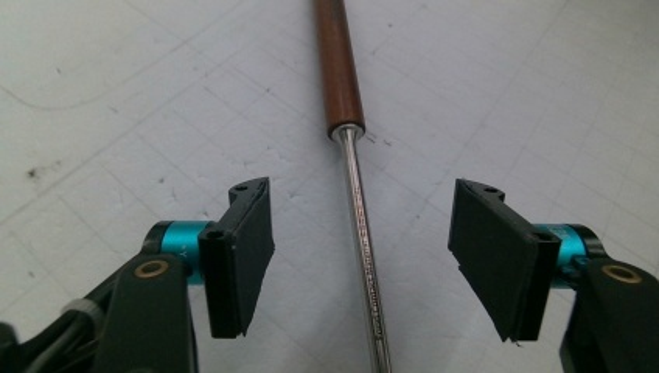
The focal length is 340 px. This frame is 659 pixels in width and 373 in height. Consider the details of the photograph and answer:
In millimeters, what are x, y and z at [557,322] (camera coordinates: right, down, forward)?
(89, 53, 131)

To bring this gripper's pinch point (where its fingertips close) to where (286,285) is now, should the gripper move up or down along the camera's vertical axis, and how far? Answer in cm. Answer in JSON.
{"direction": "down", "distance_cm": 3.1}

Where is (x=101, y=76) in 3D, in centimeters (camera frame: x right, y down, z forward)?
(-11.4, -5.5, 16.8)

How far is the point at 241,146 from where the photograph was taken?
157 millimetres

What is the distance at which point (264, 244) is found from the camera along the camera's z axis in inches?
3.72

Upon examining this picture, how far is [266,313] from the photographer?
0.126 metres

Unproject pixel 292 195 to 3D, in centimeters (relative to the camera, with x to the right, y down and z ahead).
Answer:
(-1.6, 0.4, 14.8)

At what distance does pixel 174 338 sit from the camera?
0.162 feet

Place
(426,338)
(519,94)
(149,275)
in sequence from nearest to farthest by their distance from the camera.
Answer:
(149,275) → (426,338) → (519,94)

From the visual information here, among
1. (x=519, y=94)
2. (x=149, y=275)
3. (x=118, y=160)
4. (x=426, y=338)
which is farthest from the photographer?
(x=519, y=94)

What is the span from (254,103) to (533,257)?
139mm

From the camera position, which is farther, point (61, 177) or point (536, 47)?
point (536, 47)

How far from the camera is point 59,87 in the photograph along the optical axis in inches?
6.41

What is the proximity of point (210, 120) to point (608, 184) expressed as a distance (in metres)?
0.197

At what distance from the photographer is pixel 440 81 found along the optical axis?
186 millimetres

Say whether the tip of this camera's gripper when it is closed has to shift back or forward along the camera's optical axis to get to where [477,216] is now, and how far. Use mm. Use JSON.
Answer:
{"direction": "back", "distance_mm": 26}

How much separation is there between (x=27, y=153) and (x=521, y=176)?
0.741ft

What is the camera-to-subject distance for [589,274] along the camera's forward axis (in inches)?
2.50

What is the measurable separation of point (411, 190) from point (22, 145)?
174 millimetres

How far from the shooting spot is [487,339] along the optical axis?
12.8 centimetres

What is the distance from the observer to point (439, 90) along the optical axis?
0.182m

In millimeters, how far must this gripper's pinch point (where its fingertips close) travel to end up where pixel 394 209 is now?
40

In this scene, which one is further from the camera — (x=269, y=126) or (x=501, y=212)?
(x=269, y=126)

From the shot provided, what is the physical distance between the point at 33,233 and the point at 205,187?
0.219ft

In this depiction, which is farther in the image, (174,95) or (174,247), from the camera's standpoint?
(174,95)

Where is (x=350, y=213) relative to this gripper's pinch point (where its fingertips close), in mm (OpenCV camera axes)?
(-1, 4, 23)

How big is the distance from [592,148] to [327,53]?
0.146 meters
